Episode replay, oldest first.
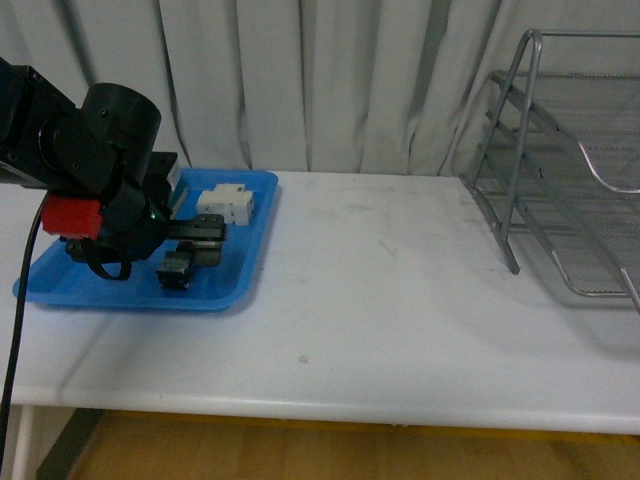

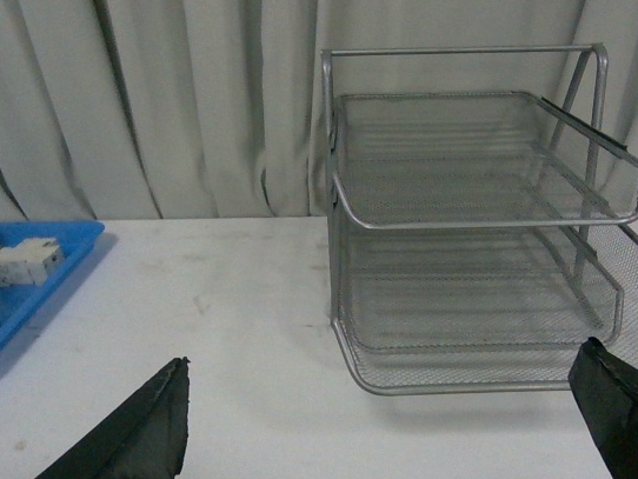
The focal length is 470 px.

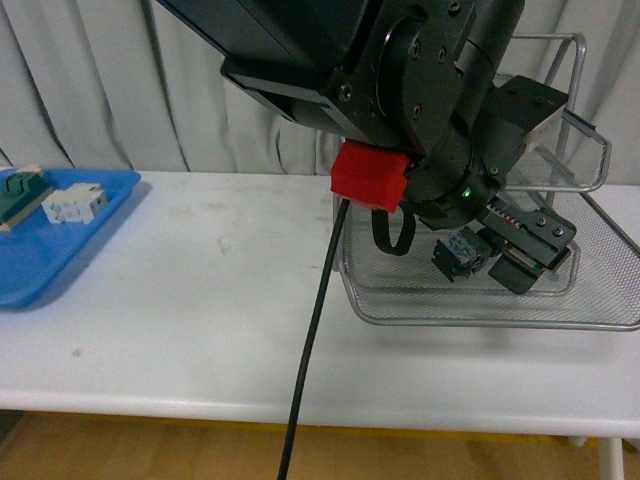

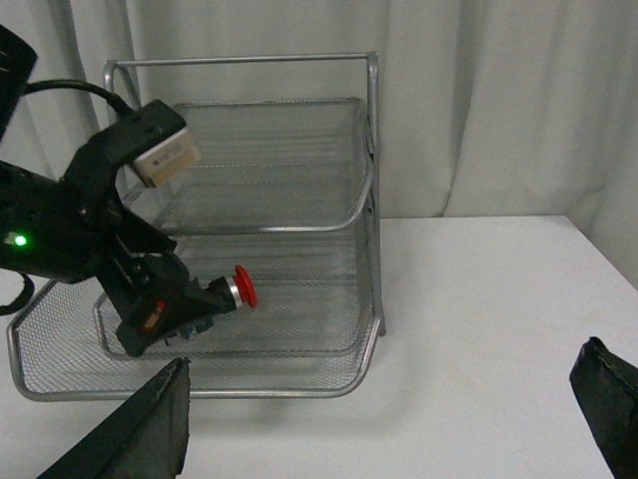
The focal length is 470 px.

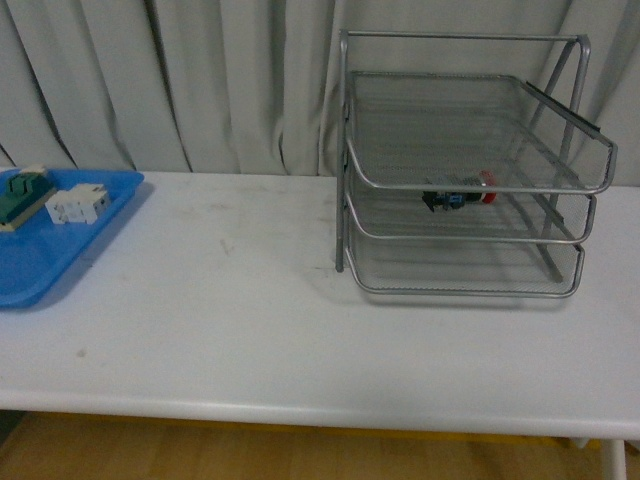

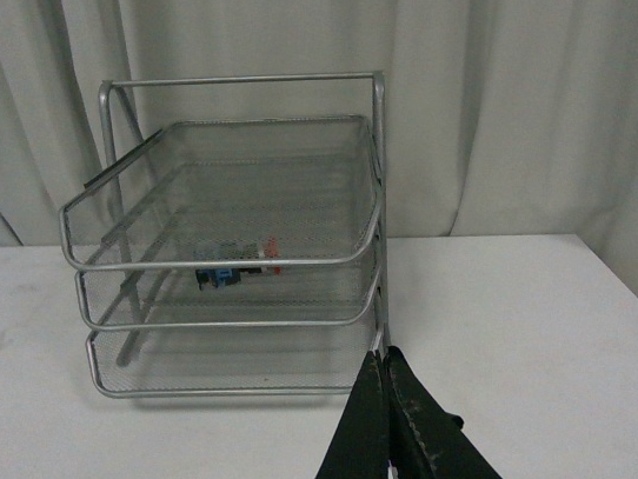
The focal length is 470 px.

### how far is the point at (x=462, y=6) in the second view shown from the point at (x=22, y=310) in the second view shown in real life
24.5in.

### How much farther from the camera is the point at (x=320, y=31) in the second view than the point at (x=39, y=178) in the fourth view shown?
12.6in.

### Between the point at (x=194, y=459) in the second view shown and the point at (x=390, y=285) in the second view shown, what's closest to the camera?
The point at (x=194, y=459) in the second view shown.

